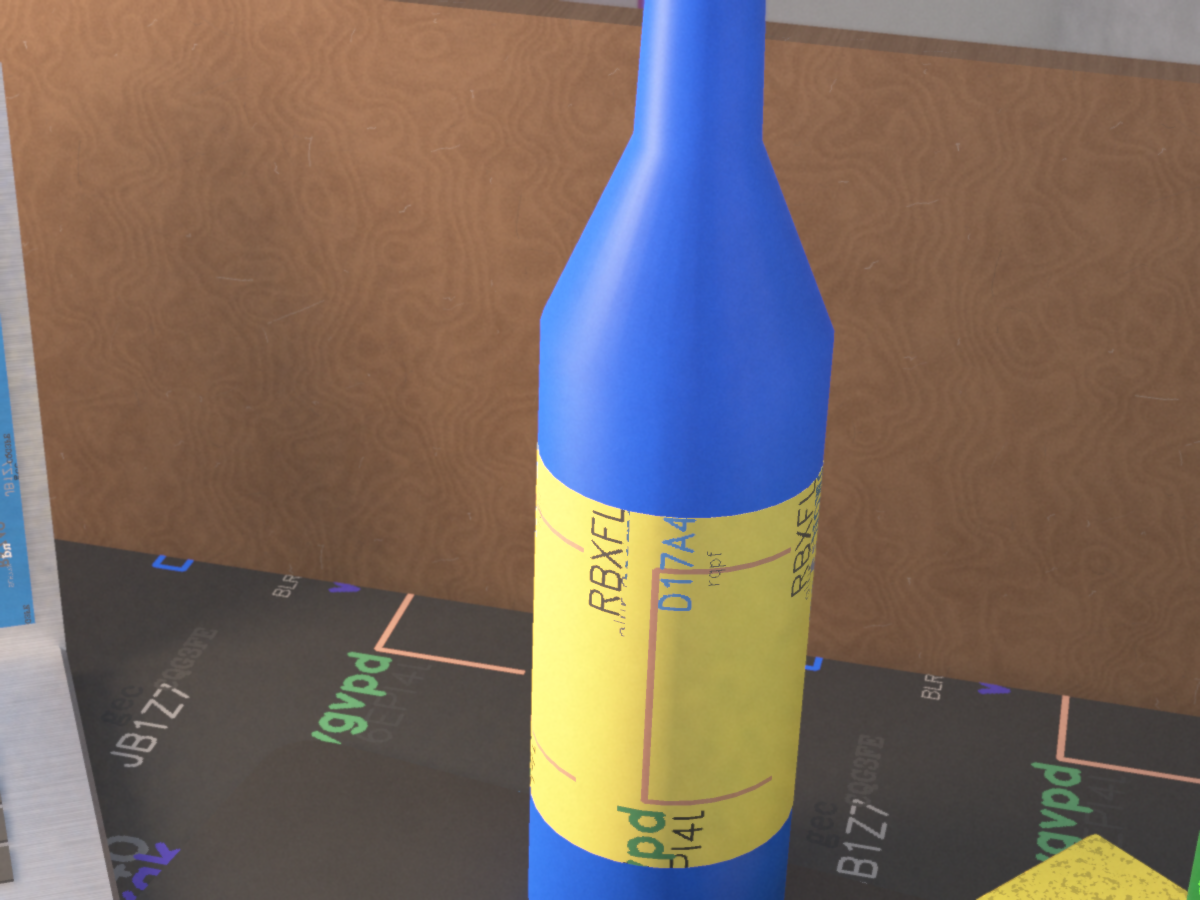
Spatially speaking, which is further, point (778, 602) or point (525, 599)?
point (525, 599)

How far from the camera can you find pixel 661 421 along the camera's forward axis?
548 millimetres

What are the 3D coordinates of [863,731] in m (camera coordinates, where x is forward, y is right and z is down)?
(0.746, 0.088, 0.094)

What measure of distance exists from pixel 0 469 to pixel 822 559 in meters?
0.288

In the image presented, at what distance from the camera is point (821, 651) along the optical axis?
81.9 cm

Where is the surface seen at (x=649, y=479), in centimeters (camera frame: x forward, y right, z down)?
(55.6, 1.2, 0.7)

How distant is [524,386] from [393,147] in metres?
0.098

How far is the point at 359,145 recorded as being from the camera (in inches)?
30.38

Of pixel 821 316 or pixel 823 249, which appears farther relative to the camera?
pixel 823 249

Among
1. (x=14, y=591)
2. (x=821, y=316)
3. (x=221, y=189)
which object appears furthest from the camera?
(x=221, y=189)

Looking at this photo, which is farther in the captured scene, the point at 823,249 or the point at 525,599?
the point at 525,599

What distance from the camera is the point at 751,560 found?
0.570 metres

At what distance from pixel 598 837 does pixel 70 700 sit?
0.672 feet

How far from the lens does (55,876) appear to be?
643mm

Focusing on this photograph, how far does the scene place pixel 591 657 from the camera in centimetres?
58.7

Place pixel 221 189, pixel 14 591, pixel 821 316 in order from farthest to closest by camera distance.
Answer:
pixel 221 189 → pixel 14 591 → pixel 821 316

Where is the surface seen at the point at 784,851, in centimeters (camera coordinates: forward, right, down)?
(63.8, 5.3, 11.5)

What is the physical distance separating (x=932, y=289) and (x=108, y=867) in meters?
0.324

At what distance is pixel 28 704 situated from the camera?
71.9 cm

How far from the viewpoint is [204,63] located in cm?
77.2

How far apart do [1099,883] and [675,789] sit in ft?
0.419

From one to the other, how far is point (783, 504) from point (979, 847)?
0.590 feet

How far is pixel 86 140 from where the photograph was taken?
2.612 feet
